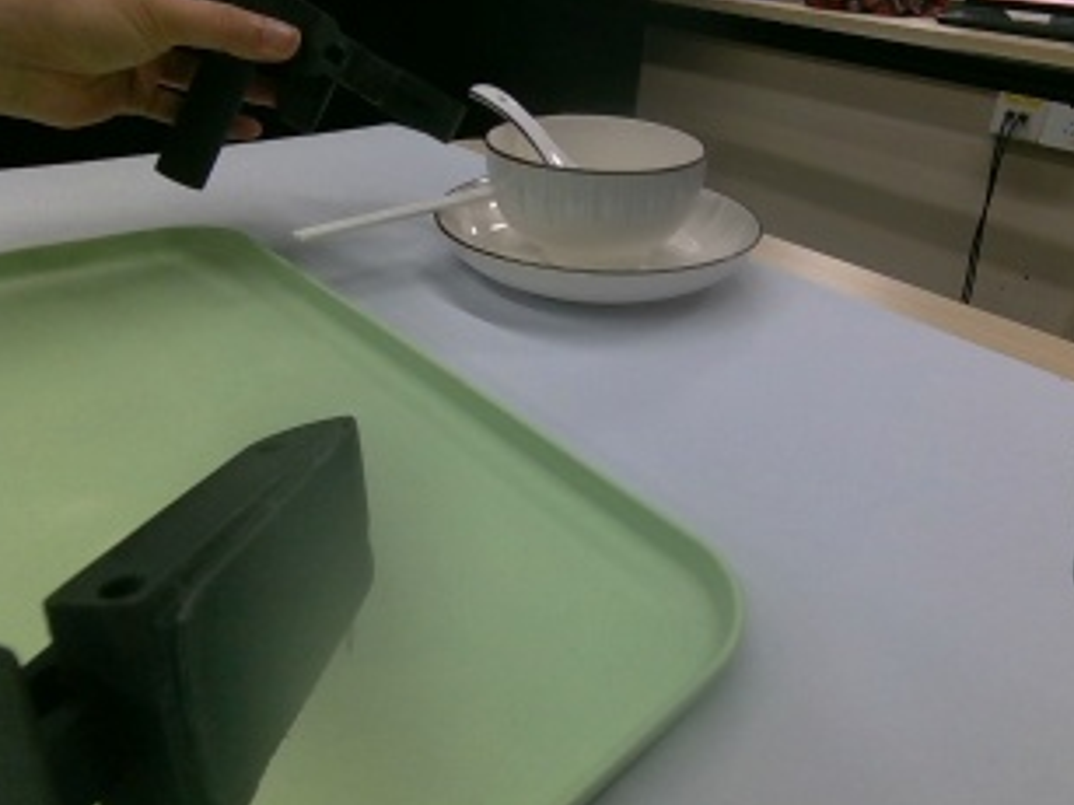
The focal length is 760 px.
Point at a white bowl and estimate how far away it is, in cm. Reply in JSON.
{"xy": [599, 211], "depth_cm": 36.1}
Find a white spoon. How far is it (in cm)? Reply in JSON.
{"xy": [456, 197], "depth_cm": 42.6}
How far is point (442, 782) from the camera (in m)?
0.17
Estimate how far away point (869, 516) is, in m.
0.27
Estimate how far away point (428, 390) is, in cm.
29.9
